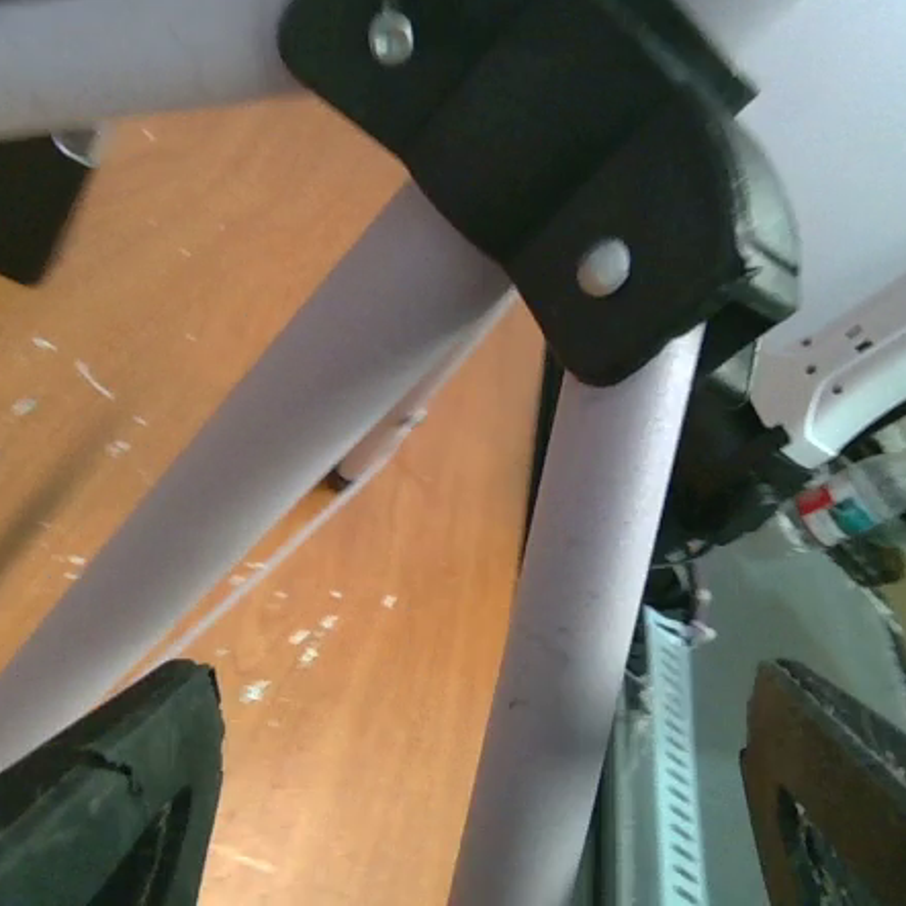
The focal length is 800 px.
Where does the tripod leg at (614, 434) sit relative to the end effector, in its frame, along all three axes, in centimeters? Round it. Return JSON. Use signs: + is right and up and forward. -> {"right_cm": 1, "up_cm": 4, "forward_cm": 0}
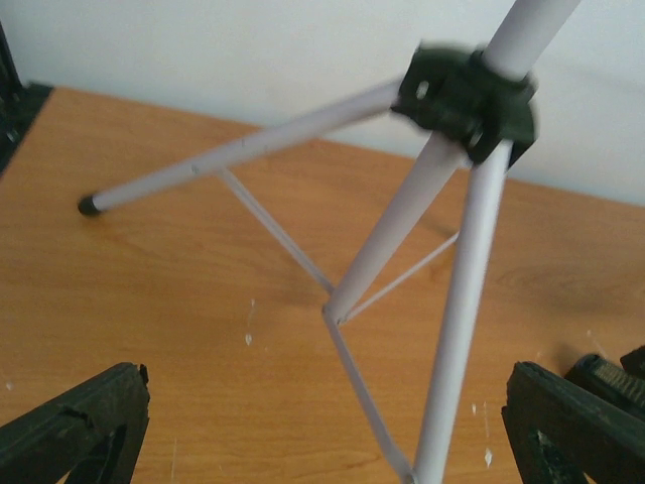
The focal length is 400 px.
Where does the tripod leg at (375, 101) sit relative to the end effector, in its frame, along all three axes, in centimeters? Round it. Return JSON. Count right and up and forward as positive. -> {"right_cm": 2, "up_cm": 6, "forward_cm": 12}
